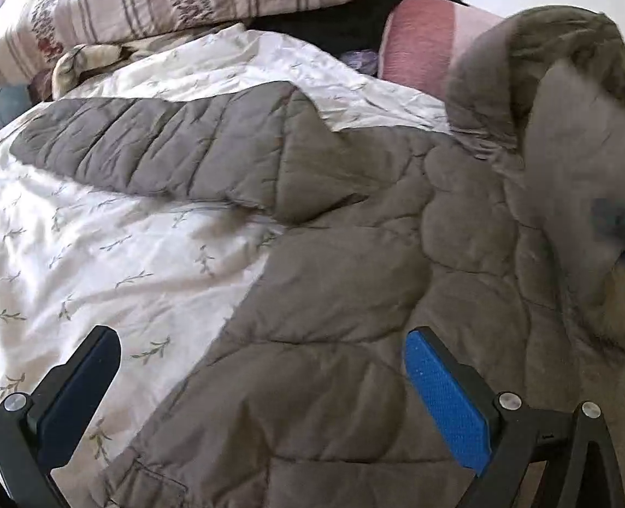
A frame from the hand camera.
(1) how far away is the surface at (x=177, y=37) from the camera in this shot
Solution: 442 mm
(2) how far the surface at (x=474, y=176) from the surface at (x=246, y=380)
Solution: 312 mm
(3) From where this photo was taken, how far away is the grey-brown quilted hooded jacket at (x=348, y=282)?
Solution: 209 mm
